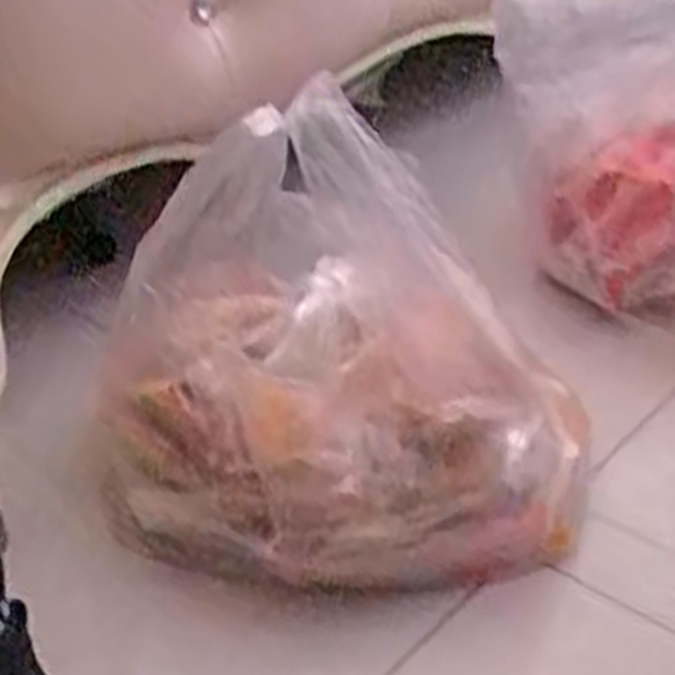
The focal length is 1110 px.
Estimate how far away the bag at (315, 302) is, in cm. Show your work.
Edge pixels: (328, 79), (328, 590)
Physical size ≈ 27.9 cm
Size in pixels = 590 − 79 = 511 px
Distance = focal length × physical size / size in pixels = 1110 × 27.9 / 511 = 60.6 cm
